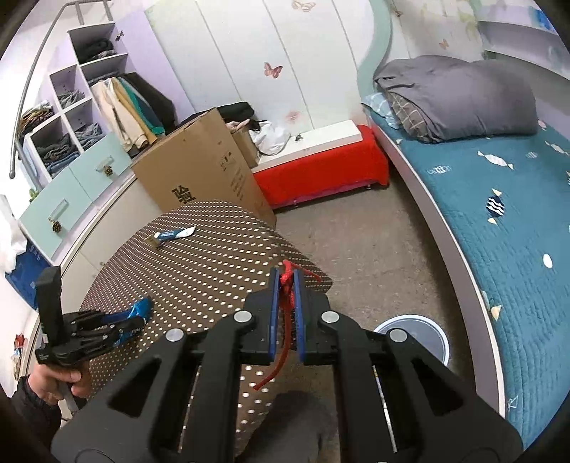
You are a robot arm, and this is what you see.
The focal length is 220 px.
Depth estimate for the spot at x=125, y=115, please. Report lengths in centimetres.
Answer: Around 87.9 cm.
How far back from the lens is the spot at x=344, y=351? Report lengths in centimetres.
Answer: Somewhere near 6.0 cm.
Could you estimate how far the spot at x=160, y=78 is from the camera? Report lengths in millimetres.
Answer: About 1106 mm from the camera.
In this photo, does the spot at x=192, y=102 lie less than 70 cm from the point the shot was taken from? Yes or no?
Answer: no
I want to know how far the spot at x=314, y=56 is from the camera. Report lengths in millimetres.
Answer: Close to 1083 mm.
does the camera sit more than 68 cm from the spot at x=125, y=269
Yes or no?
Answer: no
